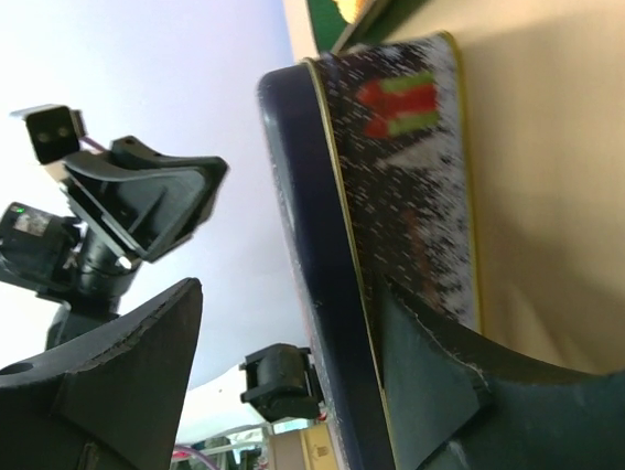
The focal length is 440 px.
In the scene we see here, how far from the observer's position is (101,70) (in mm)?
674

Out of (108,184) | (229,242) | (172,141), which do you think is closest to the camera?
(108,184)

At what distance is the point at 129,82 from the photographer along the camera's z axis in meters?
0.685

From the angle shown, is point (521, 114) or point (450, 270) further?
point (450, 270)

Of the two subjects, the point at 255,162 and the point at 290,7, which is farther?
the point at 255,162

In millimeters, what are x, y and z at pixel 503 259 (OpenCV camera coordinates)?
(66, 9, 152)

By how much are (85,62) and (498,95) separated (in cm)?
71.6

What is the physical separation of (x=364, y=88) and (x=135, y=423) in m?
0.119

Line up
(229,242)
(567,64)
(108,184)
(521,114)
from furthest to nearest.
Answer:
(229,242) → (108,184) → (521,114) → (567,64)

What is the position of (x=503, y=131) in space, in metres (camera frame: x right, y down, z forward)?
(0.058, -0.031, 0.133)

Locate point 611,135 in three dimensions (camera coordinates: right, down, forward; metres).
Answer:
(0.061, -0.020, 0.089)

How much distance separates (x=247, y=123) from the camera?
0.731 m

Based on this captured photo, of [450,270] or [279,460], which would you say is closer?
[450,270]

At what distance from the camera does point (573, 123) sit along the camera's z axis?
9.9cm

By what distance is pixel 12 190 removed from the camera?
0.715m

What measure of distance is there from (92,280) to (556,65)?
38.4 cm

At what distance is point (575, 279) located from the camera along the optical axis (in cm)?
11.3

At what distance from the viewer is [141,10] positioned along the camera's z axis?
0.653m

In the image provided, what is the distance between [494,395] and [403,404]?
52mm

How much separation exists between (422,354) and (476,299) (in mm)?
98

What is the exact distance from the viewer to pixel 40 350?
0.821 metres

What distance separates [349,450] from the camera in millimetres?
157

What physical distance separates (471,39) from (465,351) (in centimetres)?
10.3
